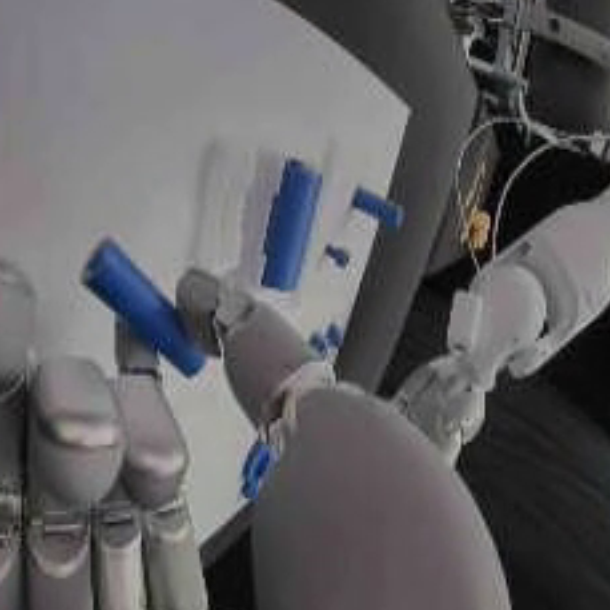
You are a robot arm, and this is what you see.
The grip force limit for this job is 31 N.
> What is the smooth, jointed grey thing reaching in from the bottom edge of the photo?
a robotic hand
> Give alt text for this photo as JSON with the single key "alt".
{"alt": "Grey robot fingers gripping a blue cylinder above a white surface with more blue parts"}
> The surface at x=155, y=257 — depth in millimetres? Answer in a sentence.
Relative to the camera, the surface at x=155, y=257 sits at a depth of 166 mm.
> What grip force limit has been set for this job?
31 N
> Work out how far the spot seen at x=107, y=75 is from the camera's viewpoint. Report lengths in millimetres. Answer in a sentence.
The spot seen at x=107, y=75 appears at a camera distance of 116 mm.
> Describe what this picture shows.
A grey robotic hand holds a blue cylinder over a white surface where other blue pieces lie, with another robot part and wiring at the right.
